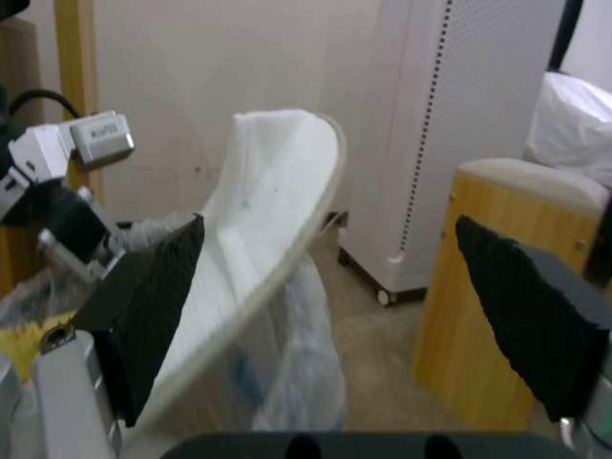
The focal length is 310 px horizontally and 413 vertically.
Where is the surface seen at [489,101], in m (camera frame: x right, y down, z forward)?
(0.551, -0.287, 0.925)

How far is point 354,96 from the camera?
1.393 m

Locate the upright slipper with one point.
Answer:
[274, 192]

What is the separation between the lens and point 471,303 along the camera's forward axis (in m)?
0.638

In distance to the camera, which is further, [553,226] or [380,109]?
[380,109]

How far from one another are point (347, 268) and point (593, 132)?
1307 mm

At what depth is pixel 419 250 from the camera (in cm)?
97.4

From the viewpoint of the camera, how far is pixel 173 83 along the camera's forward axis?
3.481 feet

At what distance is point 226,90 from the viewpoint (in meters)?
1.135

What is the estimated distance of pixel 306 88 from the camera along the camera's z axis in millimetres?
1270

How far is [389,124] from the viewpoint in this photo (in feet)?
3.089

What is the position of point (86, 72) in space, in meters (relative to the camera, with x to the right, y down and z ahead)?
(-0.273, -0.145, 0.380)

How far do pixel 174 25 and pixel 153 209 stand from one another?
1.589 feet

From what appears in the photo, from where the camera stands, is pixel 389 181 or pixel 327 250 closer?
pixel 389 181

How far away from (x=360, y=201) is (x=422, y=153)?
0.904ft

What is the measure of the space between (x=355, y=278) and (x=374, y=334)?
10.55 inches

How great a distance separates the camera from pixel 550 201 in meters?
0.525

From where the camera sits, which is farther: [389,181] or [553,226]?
[389,181]
